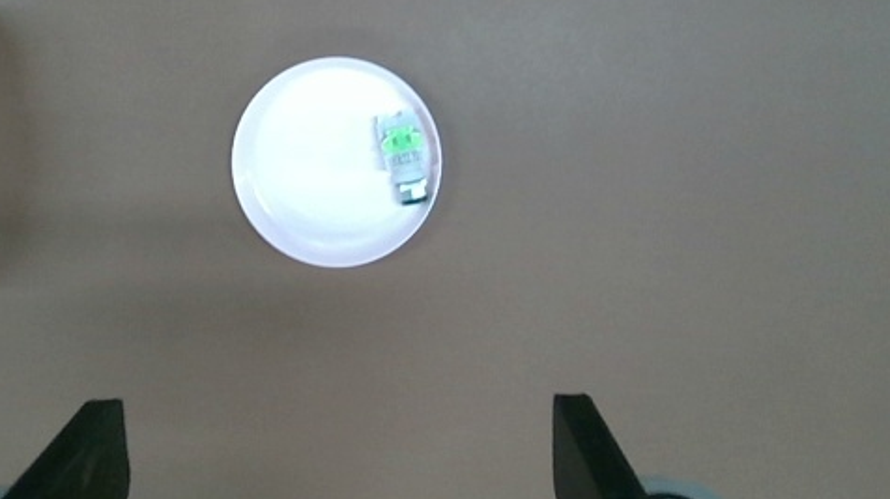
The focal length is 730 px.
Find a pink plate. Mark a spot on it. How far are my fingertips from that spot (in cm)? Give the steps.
Where the fingertips would meet: pixel (340, 410), depth ≈ 16.4 cm
Pink plate: pixel (318, 185), depth ≈ 64.9 cm
Forward = object depth - fingertip depth = 64.9 - 16.4 = 48.5 cm
Right of the fingertips ≈ -5.1 cm
Down from the fingertips ≈ -2.5 cm
Total distance = √(forward² + right² + down²) = √(48.5² + (-5.1)² + (-2.5)²) = 48.8 cm
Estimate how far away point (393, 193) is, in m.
0.647
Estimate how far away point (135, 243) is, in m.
0.660
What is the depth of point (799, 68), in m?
0.651
